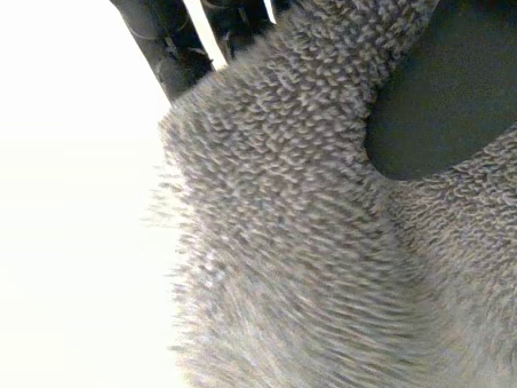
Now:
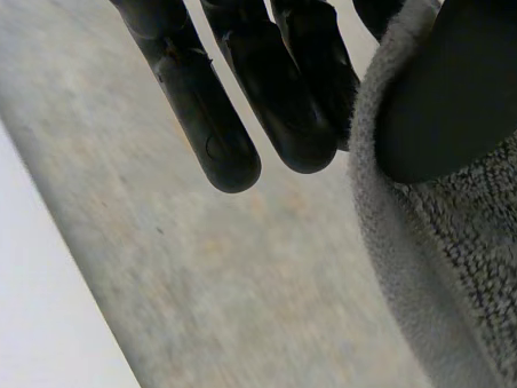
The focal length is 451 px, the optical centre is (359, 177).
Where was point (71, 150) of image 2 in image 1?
out of view
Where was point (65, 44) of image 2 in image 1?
out of view
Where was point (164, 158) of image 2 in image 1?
out of view
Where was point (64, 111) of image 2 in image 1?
out of view
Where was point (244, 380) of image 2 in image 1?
out of view
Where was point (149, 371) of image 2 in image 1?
out of view
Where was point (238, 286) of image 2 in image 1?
out of view
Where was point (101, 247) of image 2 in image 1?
out of view
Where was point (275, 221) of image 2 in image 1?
out of view
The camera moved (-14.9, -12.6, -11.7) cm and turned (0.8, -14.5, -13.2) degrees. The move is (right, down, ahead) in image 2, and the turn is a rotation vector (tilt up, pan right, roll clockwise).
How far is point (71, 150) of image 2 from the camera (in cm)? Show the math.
In image 1: out of view, so can't triangulate
Depth by eye ≈ 66.2 cm
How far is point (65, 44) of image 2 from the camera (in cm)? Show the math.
In image 1: out of view, so can't triangulate
Depth by eye ≈ 67.3 cm
